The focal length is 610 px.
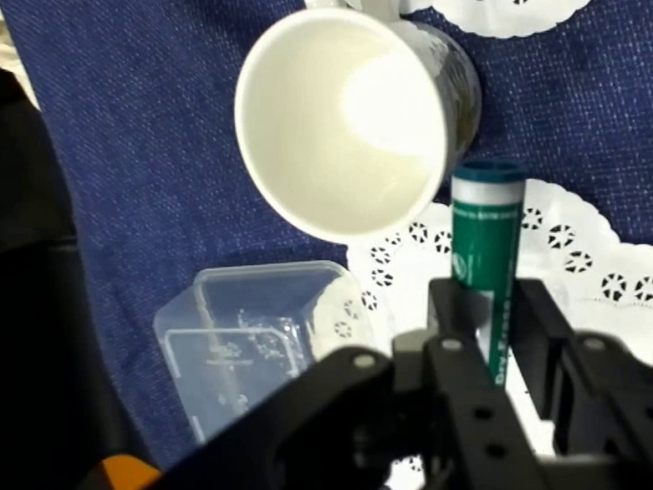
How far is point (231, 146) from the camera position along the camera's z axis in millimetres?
385

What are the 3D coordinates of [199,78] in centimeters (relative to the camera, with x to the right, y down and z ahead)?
(-7.5, -9.9, 37.4)

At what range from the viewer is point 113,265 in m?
0.48

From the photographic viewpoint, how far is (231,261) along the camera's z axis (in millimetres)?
422

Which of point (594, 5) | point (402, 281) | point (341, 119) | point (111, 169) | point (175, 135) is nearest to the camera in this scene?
point (594, 5)

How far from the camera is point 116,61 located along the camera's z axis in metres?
0.40

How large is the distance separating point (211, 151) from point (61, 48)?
0.13 metres

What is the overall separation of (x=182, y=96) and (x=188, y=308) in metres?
0.13

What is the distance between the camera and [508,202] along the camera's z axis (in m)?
0.14

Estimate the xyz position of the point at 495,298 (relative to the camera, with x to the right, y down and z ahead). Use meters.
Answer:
(0.043, 0.014, 0.154)

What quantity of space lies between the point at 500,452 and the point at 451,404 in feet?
0.04

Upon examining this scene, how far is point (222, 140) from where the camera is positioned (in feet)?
1.26

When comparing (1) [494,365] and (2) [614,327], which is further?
(2) [614,327]

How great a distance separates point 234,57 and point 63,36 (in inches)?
5.62

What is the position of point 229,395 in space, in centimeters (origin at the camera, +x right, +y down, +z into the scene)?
(-6.0, 9.3, 38.5)

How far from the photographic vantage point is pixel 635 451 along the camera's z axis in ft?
0.28

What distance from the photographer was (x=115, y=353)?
0.50m

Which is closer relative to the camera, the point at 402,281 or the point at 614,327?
the point at 614,327

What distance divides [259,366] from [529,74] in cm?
21.8

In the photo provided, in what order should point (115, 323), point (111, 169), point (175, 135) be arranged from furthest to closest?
1. point (115, 323)
2. point (111, 169)
3. point (175, 135)

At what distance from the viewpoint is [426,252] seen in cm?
34.1

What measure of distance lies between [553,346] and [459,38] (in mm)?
207

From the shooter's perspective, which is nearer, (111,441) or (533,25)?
(533,25)
